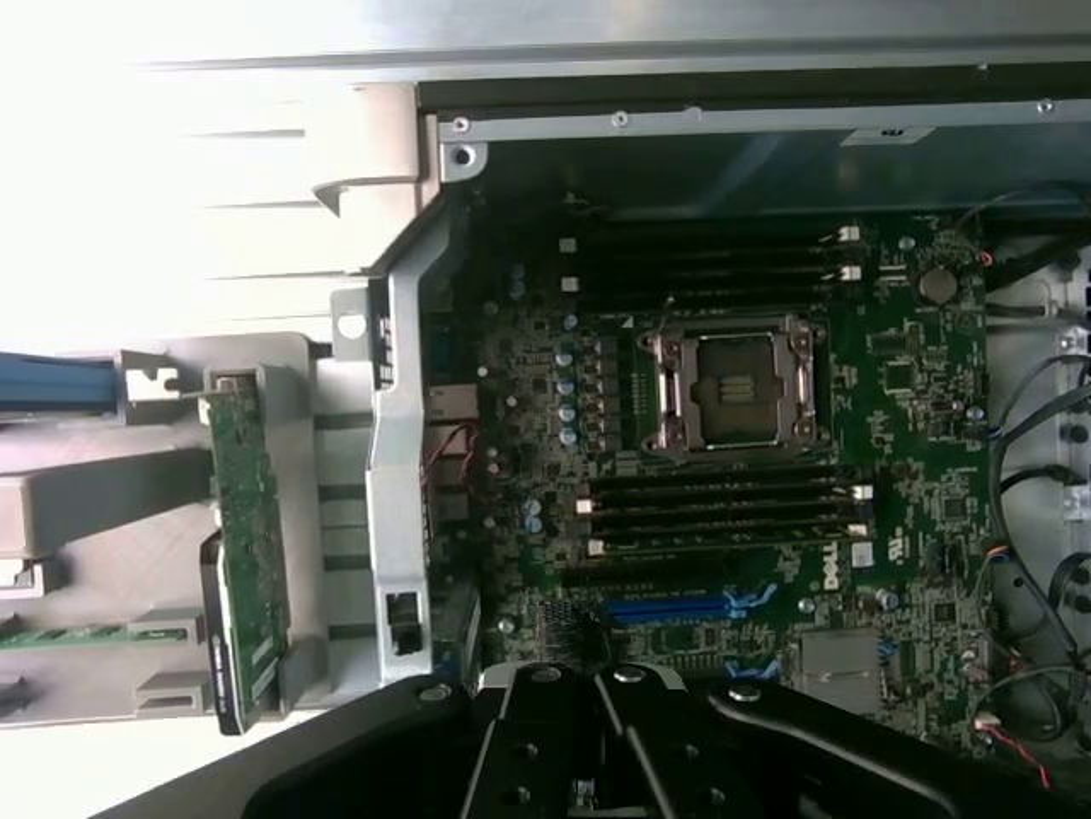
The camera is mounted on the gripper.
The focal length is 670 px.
1. Would it be wrong to say the CPU socket is in the right half of the picture?
A. no
B. yes
A
2. To put the CPU socket at the image centre by sliding the object itself, should it move left or right?
A. left
B. right
A
